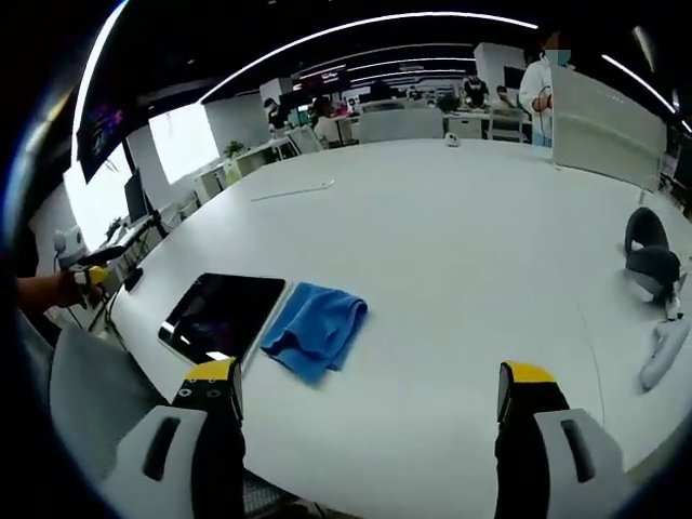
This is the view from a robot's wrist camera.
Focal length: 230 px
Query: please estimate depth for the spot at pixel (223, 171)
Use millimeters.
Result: Around 3827 mm
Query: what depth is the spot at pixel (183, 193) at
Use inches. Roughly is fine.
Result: Around 141 in
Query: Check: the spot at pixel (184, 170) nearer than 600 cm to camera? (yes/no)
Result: Yes
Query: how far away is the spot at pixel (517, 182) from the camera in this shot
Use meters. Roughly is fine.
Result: Around 0.42 m
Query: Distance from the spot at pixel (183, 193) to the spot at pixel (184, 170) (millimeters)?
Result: Around 500 mm
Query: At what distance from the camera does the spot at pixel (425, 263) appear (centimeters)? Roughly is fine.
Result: Around 28 cm
